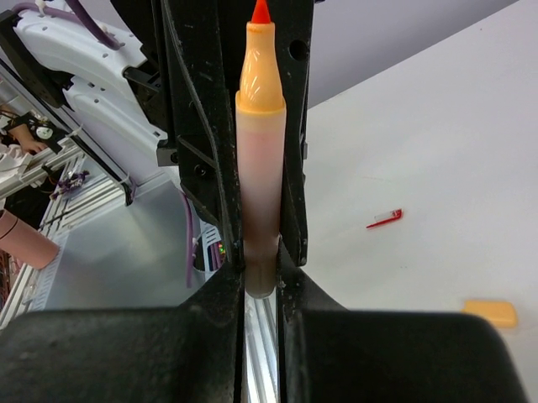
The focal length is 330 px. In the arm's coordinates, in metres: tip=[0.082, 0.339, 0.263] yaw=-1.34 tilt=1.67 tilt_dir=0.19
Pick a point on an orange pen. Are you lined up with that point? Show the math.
Orange pen: pixel (261, 104)
Spot straight below the gripper: (369, 400)
Gap right in the image ≈ 0.031 m (measured in the arm's xy plane; from this camera angle, the point appears left of the landing spot)
Gap up in the image ≈ -0.013 m (measured in the arm's xy plane; from this camera angle, the point appears above the landing spot)
Image right, in the arm's axes = (cos(yaw), sin(yaw)) = (cos(-1.34), sin(-1.34)) = (0.229, -0.973)
Image up, in the arm's axes = (-sin(yaw), cos(yaw)) = (0.973, 0.229)
Move = gap right × image right + gap up × image up = 0.031 × (0.229, -0.973) + (-0.013) × (0.973, 0.229) = (-0.006, -0.033) m
Goal = tip + move = (0.082, 0.339) + (-0.006, -0.033) = (0.076, 0.306) m
Length of the move = √((-0.006)² + (-0.033)²) = 0.034 m
Lined up (within 0.02 m)? 0.034 ≥ 0.02, so no
